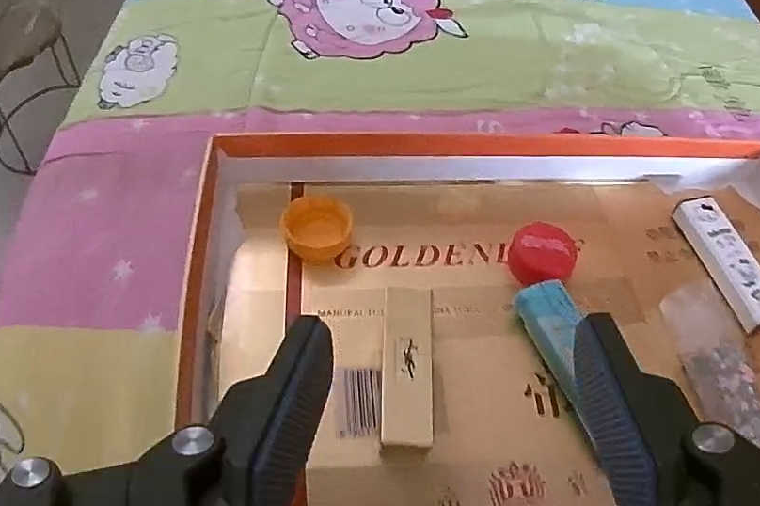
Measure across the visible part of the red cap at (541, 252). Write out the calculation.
Actual size ≈ 3.1 cm
Edge pixels: (507, 258), (576, 247)
Size in pixels = √((576 - 507)² + (258 - 247)²) = 70 px
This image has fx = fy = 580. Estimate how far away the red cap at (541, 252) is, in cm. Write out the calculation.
Distance from the camera = focal length · actual size / size in pixels = 580 · 3.1 / 70 = 25.7 cm
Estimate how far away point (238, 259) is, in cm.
23.5
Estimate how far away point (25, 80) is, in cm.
115.5
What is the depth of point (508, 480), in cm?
19.0
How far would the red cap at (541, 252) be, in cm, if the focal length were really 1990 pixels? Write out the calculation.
Distance from the camera = focal length · actual size / size in pixels = 1990 · 3.1 / 70 = 88.1 cm
